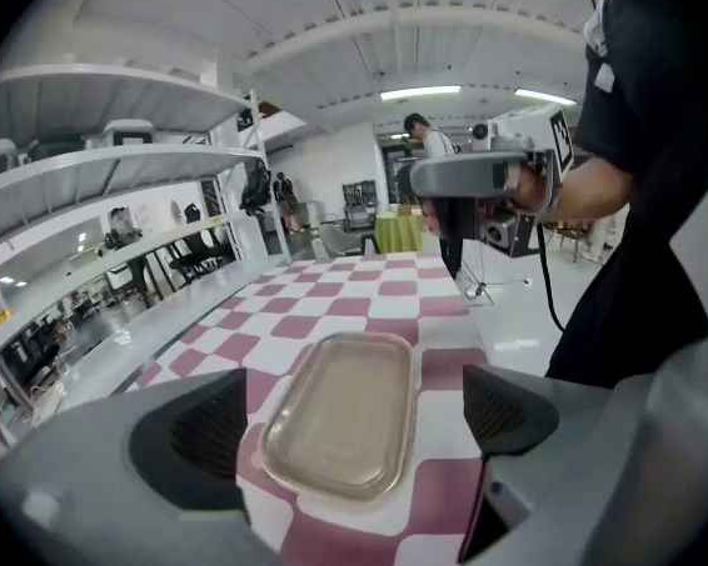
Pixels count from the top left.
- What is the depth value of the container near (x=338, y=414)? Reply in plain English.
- Measured from the camera, the container near (x=338, y=414) is 184 mm away.
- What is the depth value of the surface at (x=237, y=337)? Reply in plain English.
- Measured from the camera, the surface at (x=237, y=337) is 346 mm away.
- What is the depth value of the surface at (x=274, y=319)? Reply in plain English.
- Measured from the camera, the surface at (x=274, y=319) is 390 mm away.
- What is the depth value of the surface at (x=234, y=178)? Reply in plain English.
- Measured from the camera, the surface at (x=234, y=178) is 1560 mm away.
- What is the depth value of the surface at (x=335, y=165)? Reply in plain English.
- Measured from the camera, the surface at (x=335, y=165) is 4914 mm away.
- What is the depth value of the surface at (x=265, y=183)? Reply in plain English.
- Measured from the camera, the surface at (x=265, y=183) is 1278 mm away.
